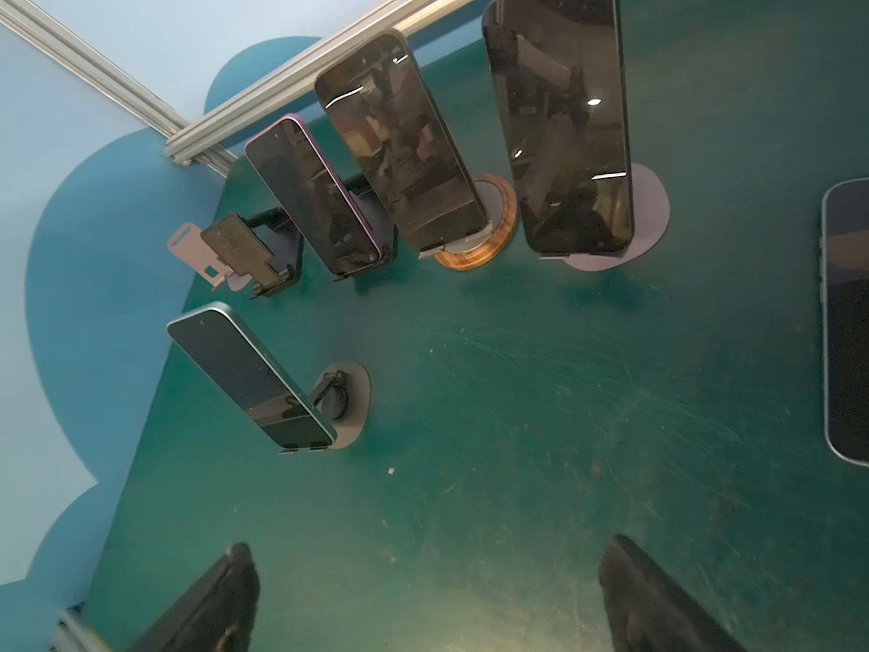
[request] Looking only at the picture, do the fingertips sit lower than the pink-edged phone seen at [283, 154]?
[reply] Yes.
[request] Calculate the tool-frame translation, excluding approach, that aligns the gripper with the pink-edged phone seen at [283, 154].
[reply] Left: 0.120 m, up: 0.057 m.
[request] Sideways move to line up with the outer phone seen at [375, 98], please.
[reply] Left: 0.027 m.
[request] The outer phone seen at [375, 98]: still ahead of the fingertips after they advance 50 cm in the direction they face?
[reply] No.
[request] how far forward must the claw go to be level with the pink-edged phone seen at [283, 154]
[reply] 0.332 m.
